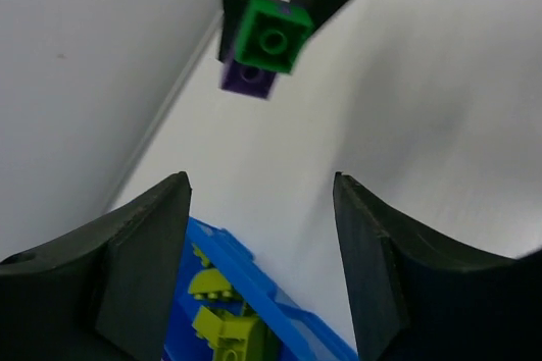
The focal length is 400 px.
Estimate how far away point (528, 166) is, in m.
0.279
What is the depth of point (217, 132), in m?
0.487
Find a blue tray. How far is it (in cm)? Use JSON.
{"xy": [313, 354], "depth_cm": 22.3}
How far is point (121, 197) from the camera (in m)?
0.538
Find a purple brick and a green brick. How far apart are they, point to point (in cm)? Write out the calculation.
Purple brick: at (246, 80), depth ≈ 24.0 cm
Green brick: at (276, 31), depth ≈ 20.2 cm
Difference across the image ≈ 2.6 cm
Depth difference = 24.0 − 20.2 = 3.8 cm
Total distance = √(difference across the image² + depth difference²) = √(2.6² + 3.8²) = 4.6 cm
